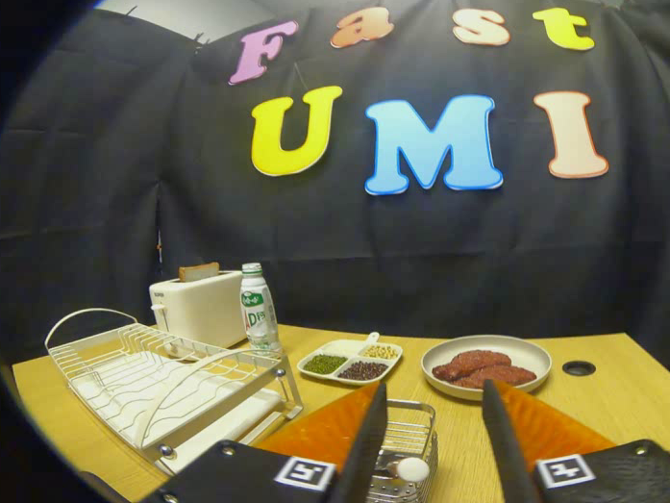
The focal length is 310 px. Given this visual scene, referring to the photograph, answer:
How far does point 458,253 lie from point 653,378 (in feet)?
1.727

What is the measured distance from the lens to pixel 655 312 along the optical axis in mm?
461

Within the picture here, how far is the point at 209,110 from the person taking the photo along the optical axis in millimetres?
982

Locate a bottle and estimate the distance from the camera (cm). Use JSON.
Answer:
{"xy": [260, 308], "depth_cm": 54.9}

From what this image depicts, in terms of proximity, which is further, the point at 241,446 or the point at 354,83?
the point at 354,83

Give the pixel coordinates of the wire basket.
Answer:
(404,471)

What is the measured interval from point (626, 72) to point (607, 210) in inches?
20.81

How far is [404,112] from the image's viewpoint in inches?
28.75

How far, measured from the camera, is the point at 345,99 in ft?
2.590

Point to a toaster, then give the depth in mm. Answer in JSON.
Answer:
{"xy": [196, 306], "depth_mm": 543}

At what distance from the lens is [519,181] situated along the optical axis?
0.631 meters

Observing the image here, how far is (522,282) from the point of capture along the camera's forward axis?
637mm

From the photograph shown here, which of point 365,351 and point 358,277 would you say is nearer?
point 365,351

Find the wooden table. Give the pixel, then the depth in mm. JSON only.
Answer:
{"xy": [634, 403], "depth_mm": 204}

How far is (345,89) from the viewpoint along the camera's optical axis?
790 mm

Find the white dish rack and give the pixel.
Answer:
[166,384]

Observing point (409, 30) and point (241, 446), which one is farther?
point (409, 30)

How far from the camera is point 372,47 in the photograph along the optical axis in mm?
760

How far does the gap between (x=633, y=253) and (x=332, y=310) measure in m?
0.809

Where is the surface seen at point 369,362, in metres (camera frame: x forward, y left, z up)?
(0.506, -0.050, -0.215)

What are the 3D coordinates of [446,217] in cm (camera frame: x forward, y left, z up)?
(70.2, -25.8, 9.3)

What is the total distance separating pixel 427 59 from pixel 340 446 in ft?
3.121
